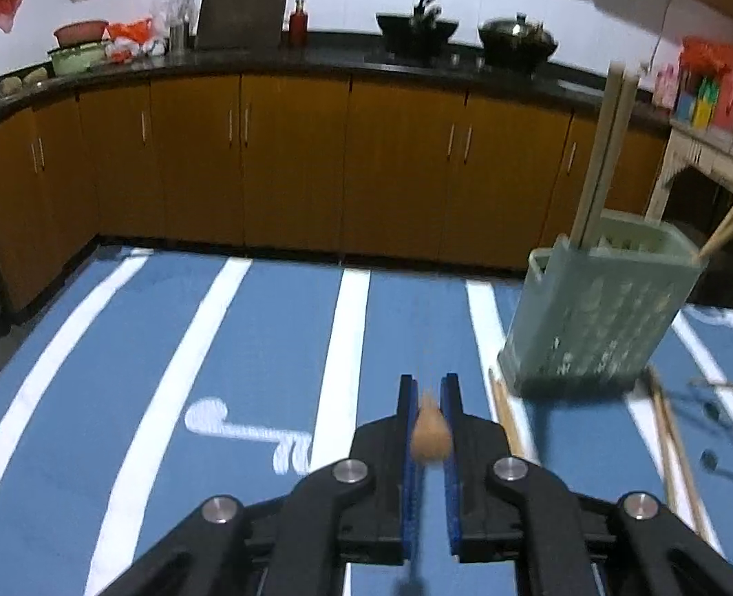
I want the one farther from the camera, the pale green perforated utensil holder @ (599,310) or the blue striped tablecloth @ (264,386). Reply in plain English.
The blue striped tablecloth is the farther one.
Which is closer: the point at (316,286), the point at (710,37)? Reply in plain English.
Closer: the point at (316,286)
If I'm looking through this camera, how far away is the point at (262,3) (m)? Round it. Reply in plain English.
The depth is 1.48 m.
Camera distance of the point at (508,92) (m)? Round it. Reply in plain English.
The depth is 1.19 m.
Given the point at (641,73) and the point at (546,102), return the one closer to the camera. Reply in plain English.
It looks like the point at (546,102) is nearer.
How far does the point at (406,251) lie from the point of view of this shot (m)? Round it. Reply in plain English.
The camera is 1.58 m from the point at (406,251).
